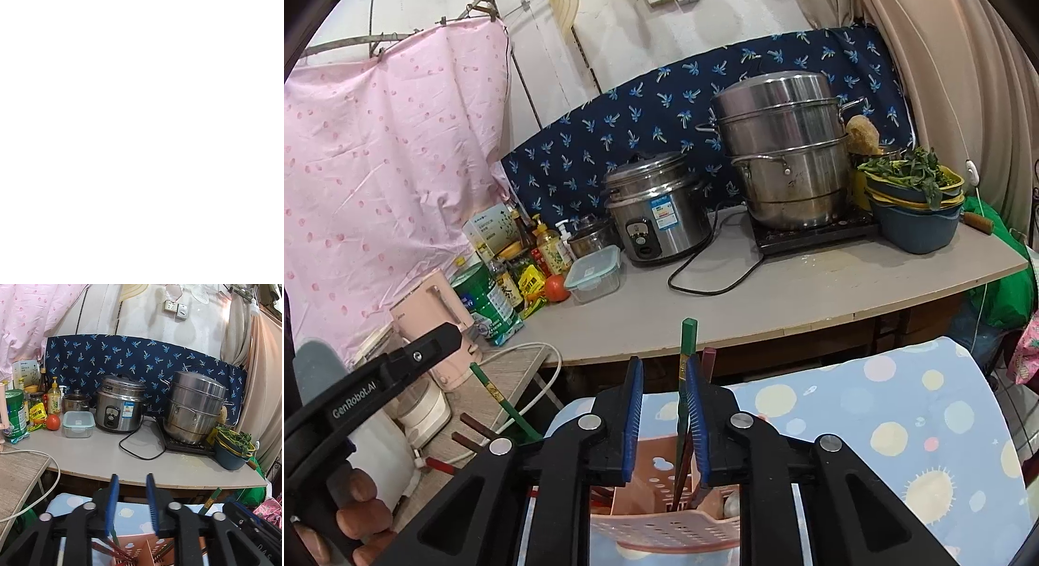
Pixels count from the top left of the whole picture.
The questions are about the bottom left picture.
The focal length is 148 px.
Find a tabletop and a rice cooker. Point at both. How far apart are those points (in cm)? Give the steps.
Tabletop: at (107, 456), depth ≈ 55.6 cm
Rice cooker: at (120, 405), depth ≈ 65.4 cm
Offset across the image ≈ 21.9 cm
Depth offset = 65.4 - 55.6 = 9.8 cm
Distance = sqrt(offset across the image^2 + depth offset^2) = sqrt(21.9^2 + 9.8^2) = 24.0 cm
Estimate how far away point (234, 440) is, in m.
0.56
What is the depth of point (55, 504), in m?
0.36
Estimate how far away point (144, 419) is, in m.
1.00
